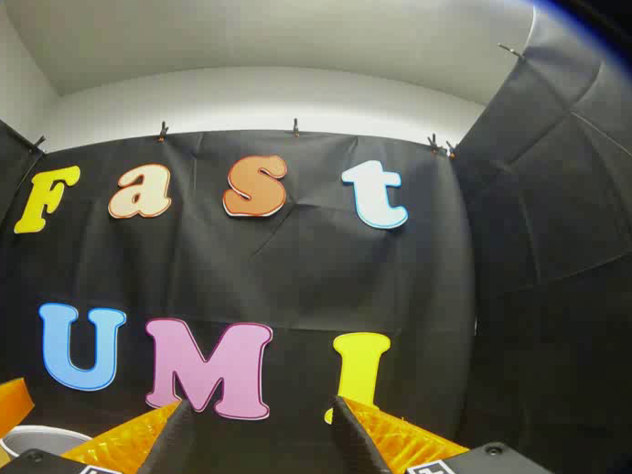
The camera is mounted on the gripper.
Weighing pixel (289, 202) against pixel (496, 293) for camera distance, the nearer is pixel (496, 293).
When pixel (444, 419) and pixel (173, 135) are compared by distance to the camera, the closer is pixel (444, 419).
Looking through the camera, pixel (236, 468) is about 478 mm away.
